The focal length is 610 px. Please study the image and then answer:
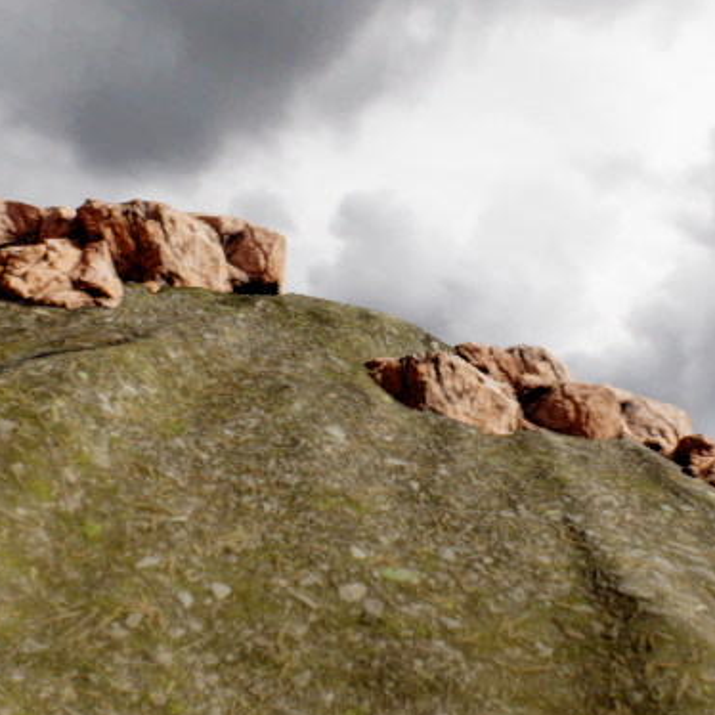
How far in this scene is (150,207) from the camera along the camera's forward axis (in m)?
76.3

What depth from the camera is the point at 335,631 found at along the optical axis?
85.3 feet

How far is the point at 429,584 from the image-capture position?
29731 millimetres

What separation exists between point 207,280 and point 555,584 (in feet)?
194

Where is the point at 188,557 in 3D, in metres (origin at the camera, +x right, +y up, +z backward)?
(-7.45, -8.86, -29.65)

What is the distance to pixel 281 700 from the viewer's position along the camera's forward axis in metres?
22.3

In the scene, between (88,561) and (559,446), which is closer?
(88,561)

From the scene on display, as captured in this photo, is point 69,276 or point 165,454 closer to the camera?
point 165,454

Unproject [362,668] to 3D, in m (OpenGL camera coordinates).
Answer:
(0.33, -11.33, -23.95)

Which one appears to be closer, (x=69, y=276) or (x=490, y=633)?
(x=490, y=633)

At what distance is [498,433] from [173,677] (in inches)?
1401

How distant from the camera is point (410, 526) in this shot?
35094 millimetres

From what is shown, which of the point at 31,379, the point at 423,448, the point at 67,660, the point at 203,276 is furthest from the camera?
the point at 203,276

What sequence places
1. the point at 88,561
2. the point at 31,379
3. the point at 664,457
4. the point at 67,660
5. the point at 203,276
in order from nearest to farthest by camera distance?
the point at 67,660 → the point at 88,561 → the point at 31,379 → the point at 664,457 → the point at 203,276

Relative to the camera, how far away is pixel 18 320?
60.6 m

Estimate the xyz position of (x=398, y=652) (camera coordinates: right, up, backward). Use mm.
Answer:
(1740, -11258, -24829)

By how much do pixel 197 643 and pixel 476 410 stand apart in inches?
1463

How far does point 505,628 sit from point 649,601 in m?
6.80

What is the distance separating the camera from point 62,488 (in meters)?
30.9

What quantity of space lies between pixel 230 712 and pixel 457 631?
945 centimetres

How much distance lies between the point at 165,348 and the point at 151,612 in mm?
29657

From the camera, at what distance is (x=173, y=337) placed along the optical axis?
194 ft

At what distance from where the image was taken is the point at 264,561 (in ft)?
99.7
